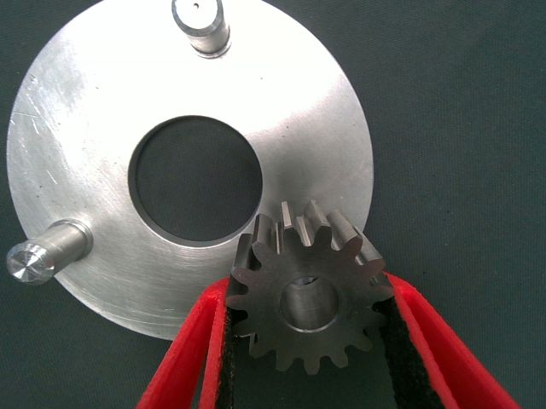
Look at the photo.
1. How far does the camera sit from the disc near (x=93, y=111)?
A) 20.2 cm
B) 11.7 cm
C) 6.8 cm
B)
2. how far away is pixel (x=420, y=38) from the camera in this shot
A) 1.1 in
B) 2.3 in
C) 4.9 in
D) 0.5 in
C)
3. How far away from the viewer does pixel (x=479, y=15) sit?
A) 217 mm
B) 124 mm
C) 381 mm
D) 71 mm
B)
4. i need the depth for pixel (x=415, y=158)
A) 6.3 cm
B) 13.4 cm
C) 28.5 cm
B)
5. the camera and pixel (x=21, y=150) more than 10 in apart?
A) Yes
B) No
B)
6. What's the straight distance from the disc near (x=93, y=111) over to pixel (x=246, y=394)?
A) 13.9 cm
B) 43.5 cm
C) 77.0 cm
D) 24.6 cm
A)
